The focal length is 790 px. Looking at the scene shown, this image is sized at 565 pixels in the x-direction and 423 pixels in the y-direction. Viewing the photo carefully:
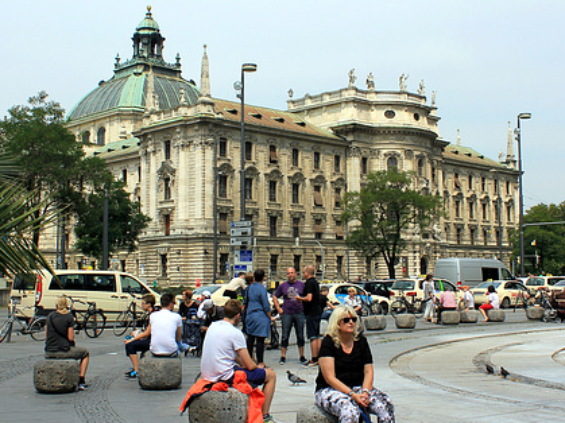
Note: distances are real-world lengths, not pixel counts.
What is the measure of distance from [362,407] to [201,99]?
229 feet

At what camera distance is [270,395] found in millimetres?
9342

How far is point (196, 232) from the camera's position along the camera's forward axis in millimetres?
73477

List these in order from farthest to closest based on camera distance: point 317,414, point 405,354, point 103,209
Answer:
point 103,209, point 405,354, point 317,414

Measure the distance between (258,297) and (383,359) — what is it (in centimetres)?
433

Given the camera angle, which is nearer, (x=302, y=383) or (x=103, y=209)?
(x=302, y=383)

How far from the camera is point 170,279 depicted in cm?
7508

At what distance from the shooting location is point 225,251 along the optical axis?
248 ft

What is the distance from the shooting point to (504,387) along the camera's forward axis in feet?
41.9

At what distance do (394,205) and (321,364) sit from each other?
6865 cm

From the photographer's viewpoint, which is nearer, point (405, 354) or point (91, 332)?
point (405, 354)

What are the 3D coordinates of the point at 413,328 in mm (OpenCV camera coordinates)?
(4423, 3941, 26776)

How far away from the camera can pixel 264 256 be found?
7905 cm

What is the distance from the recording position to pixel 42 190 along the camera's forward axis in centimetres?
640

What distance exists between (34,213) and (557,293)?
2868cm

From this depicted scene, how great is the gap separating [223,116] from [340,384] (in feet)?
229

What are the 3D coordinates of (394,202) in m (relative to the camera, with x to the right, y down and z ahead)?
(10.67, -0.84, 75.25)

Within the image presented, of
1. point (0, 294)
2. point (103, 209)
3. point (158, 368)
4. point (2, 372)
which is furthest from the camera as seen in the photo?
point (103, 209)

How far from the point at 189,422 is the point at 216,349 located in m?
0.96

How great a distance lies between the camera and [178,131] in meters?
76.5

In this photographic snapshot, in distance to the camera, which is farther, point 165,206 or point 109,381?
point 165,206

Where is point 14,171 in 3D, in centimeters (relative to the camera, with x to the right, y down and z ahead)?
(-226, -34, 667)

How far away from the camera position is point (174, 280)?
74455 mm
